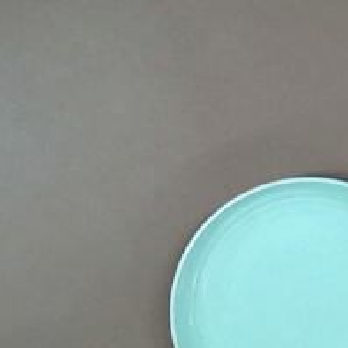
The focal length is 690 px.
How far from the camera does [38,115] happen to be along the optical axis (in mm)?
528

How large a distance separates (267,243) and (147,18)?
183 millimetres

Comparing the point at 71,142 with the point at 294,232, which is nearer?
the point at 294,232

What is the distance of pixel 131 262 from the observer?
0.52m

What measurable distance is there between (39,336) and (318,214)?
23.2 centimetres

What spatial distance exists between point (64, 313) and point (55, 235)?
6.0 cm

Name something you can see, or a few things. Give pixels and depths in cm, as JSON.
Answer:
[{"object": "green plate", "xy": [309, 309], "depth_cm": 49.6}]

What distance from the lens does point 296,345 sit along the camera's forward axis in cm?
50.0

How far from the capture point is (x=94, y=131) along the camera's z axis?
0.52 m

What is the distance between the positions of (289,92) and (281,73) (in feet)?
0.05

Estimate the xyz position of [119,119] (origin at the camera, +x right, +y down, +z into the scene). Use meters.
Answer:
(-0.037, -0.040, 0.515)

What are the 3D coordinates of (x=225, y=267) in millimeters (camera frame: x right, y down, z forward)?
(38, 68, 503)

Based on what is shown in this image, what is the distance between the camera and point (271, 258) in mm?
498

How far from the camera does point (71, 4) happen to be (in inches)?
20.22

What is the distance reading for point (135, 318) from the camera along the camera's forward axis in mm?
529

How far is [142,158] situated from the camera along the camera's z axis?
51.5 cm
